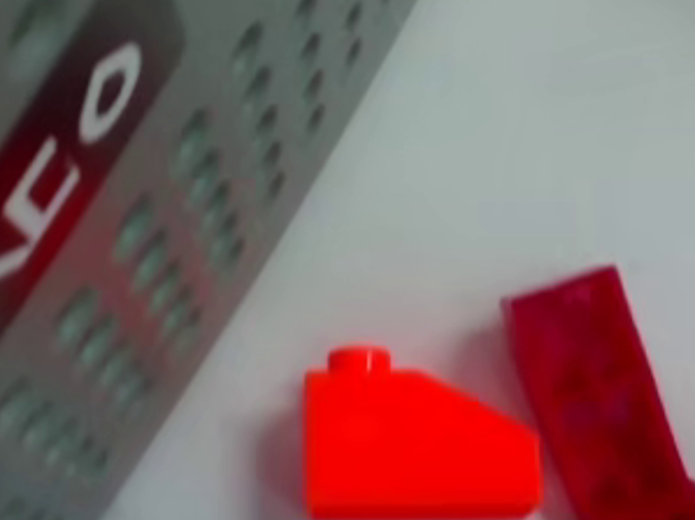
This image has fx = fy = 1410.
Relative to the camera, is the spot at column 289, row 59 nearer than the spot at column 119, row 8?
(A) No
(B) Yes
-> (A)
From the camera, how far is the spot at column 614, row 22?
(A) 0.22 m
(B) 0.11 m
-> (A)
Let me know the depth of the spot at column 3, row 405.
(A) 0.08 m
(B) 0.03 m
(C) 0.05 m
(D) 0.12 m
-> (D)
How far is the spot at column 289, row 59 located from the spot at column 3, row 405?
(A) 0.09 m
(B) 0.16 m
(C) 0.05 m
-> (C)
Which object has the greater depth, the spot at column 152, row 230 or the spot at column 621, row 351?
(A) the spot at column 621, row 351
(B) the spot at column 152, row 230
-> (A)
